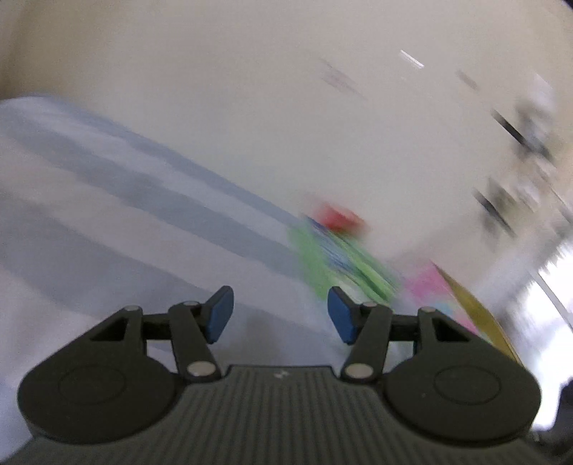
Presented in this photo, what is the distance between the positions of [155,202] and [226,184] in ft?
0.506

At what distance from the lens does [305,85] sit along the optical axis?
33.8 cm

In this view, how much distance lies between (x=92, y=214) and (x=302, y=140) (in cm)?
30.1

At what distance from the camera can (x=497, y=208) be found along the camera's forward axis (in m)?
0.519

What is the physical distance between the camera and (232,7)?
0.850 feet

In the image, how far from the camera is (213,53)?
0.296 meters

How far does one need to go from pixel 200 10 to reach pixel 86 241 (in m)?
0.322

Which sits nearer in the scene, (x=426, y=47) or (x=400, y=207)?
(x=426, y=47)

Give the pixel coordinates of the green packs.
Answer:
[340,261]

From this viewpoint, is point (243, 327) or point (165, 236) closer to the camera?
point (243, 327)

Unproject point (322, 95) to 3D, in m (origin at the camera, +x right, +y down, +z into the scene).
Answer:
(0.058, -0.196, 0.348)

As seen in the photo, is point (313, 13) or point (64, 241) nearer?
point (64, 241)

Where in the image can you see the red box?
(338, 216)

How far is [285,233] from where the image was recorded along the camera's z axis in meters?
0.401

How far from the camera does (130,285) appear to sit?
0.175m

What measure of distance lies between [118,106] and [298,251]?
0.351m

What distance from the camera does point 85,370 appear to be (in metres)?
0.049

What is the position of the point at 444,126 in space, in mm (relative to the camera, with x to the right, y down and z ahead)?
(291, -189, 389)

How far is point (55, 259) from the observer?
0.141 m
